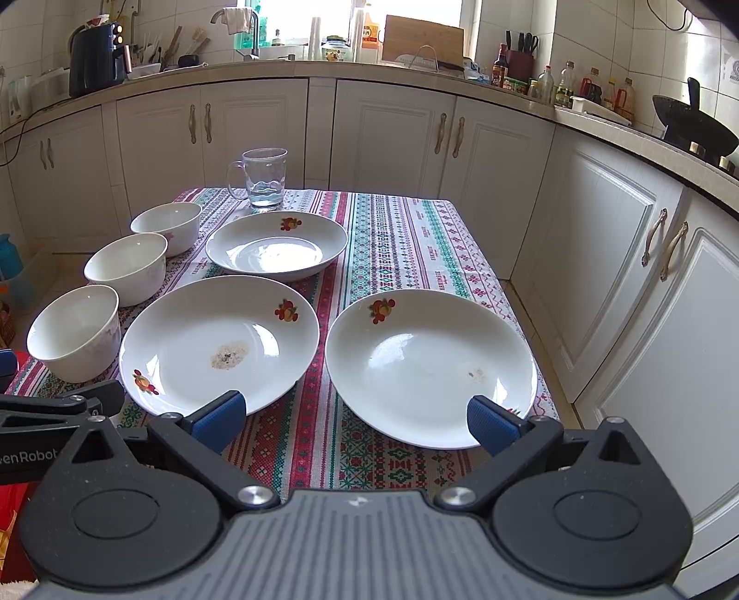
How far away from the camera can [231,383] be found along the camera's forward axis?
270 millimetres

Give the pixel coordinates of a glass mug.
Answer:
[264, 178]

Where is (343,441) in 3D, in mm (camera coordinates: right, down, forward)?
(-10, 91, 241)

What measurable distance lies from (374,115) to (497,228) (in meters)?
0.612

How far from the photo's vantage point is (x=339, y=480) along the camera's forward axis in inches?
8.56

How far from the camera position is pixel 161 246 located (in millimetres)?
366

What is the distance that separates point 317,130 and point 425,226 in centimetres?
67.9

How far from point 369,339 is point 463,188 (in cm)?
98.2

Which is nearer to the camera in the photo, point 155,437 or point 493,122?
point 155,437

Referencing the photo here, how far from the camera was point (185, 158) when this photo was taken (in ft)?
3.374

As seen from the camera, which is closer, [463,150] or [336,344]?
[336,344]

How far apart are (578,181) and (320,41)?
1153 millimetres

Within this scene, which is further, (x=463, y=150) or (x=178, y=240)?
(x=463, y=150)

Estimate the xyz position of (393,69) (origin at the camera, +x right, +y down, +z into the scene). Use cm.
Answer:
(10.8, -73.4, 82.6)

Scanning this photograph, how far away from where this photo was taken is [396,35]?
108.8 centimetres

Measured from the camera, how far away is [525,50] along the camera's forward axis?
103.7 cm

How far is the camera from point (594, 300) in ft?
2.551

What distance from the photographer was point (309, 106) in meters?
0.942
